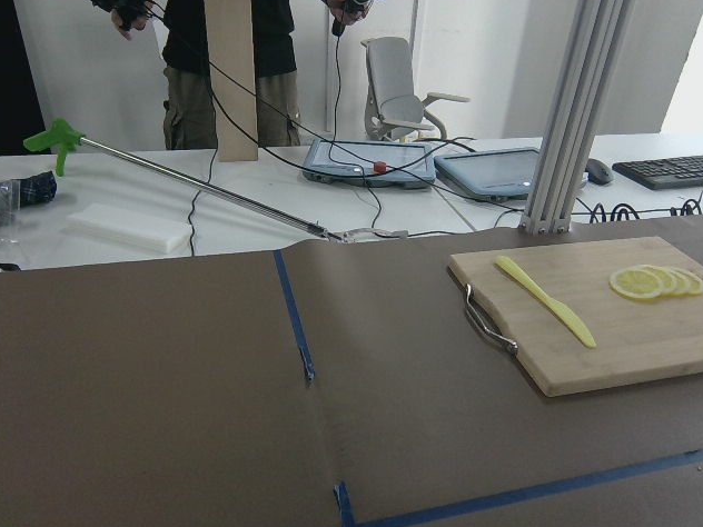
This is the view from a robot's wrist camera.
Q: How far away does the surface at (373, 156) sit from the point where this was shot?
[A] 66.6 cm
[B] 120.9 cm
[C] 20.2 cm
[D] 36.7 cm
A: B
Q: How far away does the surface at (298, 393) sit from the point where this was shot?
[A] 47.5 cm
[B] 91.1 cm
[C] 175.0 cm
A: A
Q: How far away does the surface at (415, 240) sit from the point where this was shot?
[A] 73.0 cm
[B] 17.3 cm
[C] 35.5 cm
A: A
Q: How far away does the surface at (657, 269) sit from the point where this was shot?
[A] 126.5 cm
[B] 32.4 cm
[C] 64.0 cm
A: C
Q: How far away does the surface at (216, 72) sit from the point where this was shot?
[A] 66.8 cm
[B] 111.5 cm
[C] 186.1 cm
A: B
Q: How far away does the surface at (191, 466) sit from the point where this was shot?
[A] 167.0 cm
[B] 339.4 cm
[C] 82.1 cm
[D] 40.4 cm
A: D
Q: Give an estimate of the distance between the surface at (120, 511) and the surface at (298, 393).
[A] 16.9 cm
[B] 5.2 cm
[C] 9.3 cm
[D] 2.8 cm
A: A
